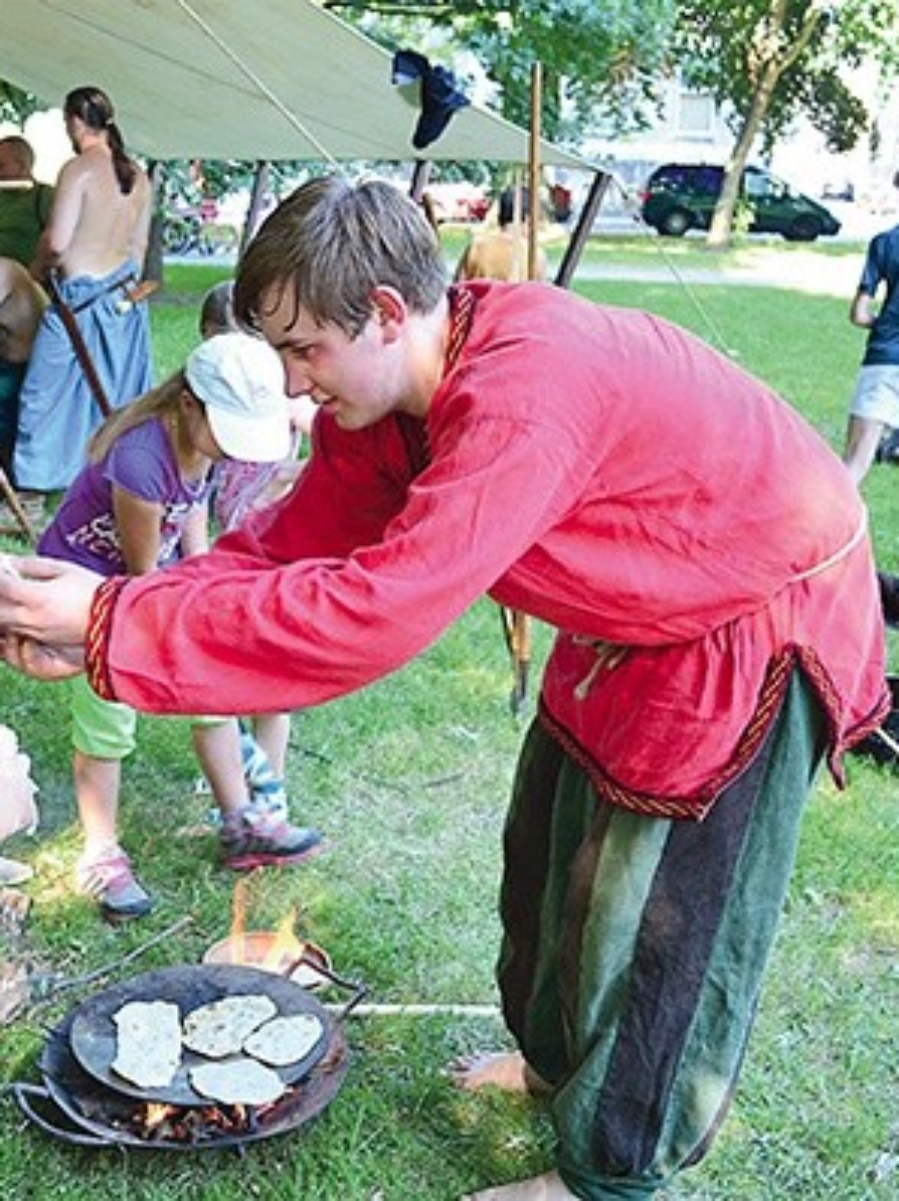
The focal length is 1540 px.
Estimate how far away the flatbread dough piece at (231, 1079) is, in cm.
277.9
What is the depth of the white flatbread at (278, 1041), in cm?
289.5
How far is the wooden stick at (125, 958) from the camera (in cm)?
340.4
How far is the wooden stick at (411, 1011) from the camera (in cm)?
328.7
